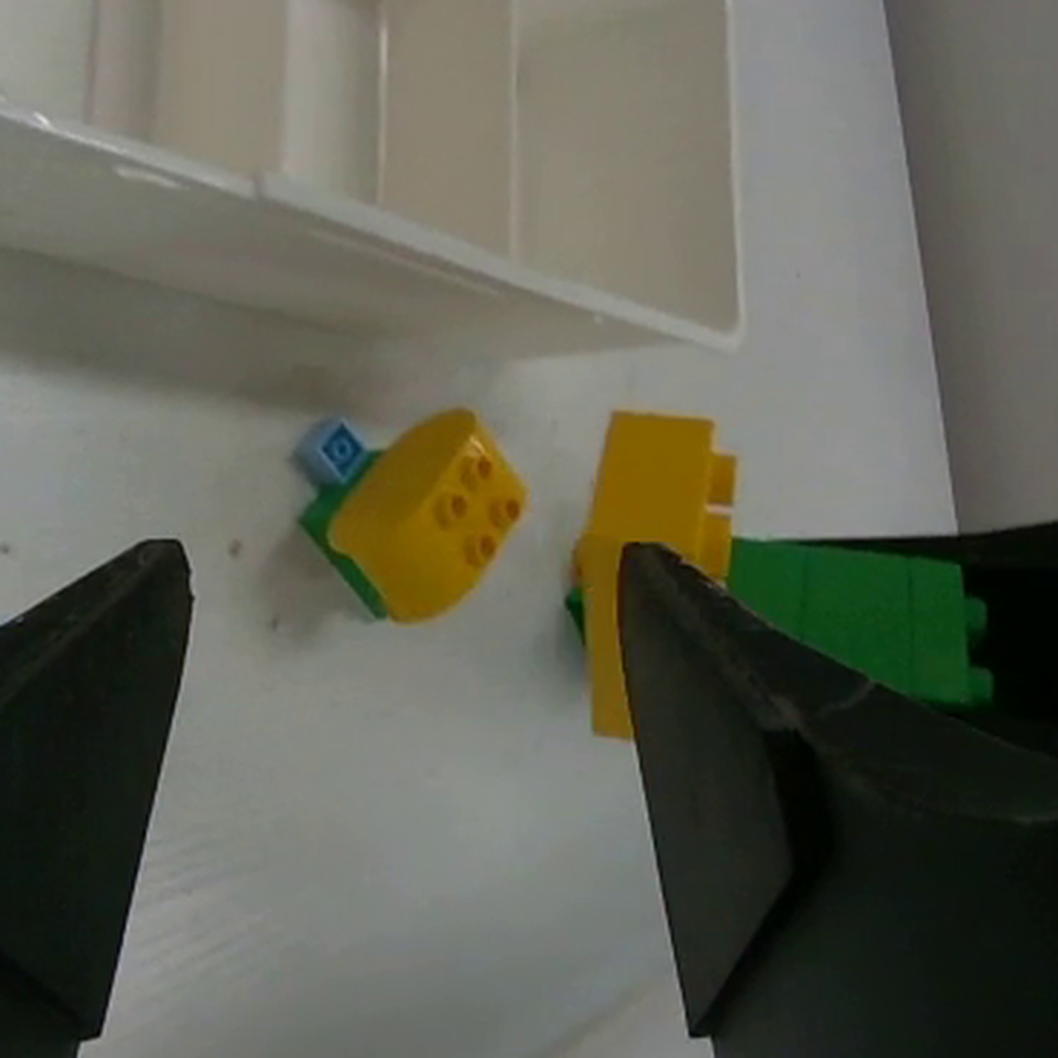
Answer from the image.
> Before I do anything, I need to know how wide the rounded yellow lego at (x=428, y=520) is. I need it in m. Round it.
0.05 metres
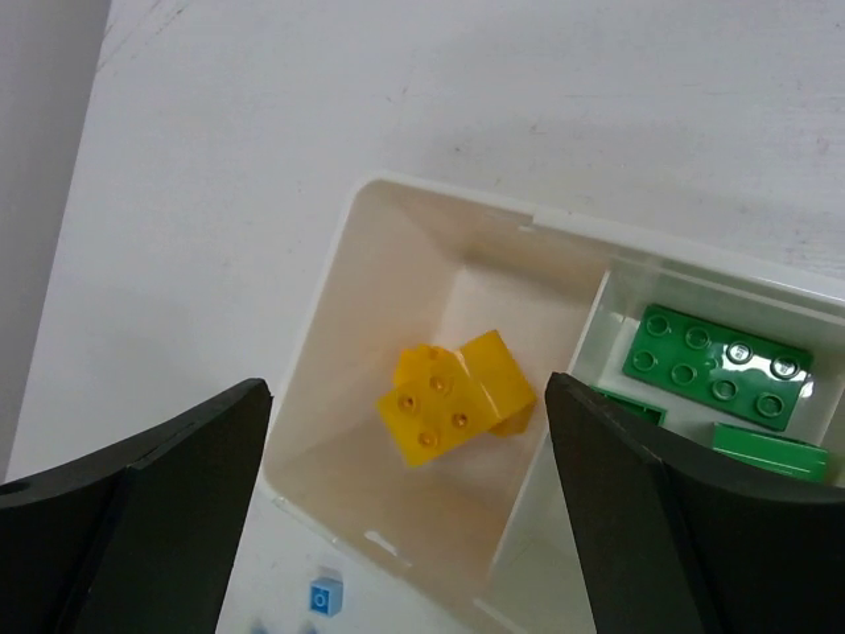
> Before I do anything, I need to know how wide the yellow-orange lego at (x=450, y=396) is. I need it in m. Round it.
0.05 metres
